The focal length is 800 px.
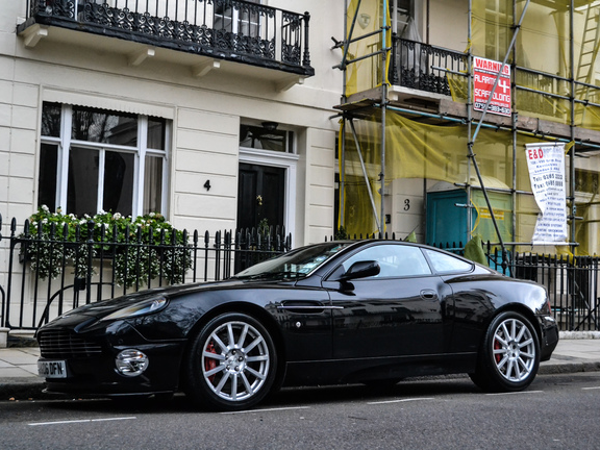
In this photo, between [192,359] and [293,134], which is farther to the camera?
[293,134]

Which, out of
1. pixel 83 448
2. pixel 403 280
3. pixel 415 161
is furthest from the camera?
pixel 415 161

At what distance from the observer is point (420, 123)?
15.1 m

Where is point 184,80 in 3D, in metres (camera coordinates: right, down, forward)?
(-2.03, -2.54, 14.05)

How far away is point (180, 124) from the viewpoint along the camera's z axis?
13976 mm

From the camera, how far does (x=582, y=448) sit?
508 cm

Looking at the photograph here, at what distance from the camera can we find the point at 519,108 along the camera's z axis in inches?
637

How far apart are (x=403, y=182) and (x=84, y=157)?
6.54m

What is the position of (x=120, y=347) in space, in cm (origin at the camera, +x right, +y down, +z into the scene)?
(-135, 92, 598)

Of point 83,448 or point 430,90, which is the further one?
point 430,90

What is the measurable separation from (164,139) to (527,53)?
789 centimetres

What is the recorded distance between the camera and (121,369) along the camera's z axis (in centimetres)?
598

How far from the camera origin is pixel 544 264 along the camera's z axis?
49.3 feet

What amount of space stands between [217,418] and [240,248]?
19.9ft

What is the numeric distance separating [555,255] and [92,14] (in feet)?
29.3

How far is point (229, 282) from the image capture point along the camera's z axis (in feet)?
22.4

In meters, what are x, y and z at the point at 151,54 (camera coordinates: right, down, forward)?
(-2.41, -2.77, 12.97)

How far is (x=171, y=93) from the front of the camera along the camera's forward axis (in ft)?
45.7

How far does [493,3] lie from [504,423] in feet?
39.3

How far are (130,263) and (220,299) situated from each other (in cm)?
656

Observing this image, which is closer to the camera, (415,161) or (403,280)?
(403,280)

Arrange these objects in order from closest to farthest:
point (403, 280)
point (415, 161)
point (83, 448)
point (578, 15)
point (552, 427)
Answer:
point (83, 448)
point (552, 427)
point (403, 280)
point (415, 161)
point (578, 15)

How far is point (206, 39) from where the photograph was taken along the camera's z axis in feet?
44.6
